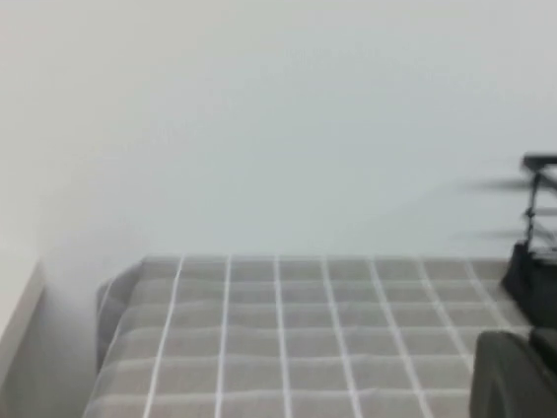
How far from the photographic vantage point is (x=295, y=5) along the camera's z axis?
50.5cm

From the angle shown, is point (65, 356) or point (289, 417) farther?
point (65, 356)

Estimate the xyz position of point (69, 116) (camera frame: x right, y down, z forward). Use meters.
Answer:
(-0.189, -0.083, 0.547)

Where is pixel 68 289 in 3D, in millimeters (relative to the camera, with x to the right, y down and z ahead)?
(-218, 84, 624)

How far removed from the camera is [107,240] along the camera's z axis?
0.600 meters

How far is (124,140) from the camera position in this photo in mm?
556

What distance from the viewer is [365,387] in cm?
43.5

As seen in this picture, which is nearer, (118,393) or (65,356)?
(118,393)

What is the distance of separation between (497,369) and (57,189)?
0.543 meters

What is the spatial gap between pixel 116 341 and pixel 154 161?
172 millimetres

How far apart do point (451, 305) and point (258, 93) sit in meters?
0.257

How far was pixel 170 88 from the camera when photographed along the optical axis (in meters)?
0.536

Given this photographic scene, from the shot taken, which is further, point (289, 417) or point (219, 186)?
point (219, 186)

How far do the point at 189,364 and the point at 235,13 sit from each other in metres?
0.291

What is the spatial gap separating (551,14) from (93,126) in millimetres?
410

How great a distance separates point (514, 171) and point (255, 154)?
245 millimetres

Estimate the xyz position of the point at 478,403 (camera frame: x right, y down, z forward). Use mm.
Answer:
(37, 36, 108)

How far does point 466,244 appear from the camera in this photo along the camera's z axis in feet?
1.976

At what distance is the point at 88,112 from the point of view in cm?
54.5

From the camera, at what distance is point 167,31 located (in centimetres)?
51.5

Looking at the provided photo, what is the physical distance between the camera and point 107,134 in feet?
1.817
